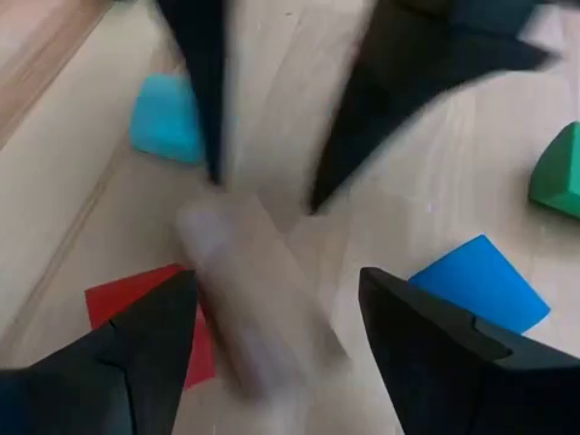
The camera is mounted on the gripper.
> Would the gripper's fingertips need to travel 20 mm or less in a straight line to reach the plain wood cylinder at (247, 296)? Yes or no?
yes
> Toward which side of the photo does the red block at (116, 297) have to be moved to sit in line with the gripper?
right
